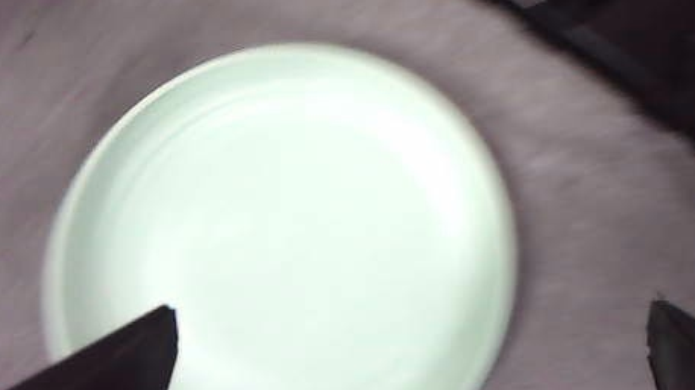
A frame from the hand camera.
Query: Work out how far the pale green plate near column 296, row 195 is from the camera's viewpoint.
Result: 34.6 cm.
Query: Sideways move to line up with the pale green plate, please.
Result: Left: 6.0 cm.
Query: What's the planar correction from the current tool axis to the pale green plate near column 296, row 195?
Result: Left: 6.0 cm; down: 6.9 cm.
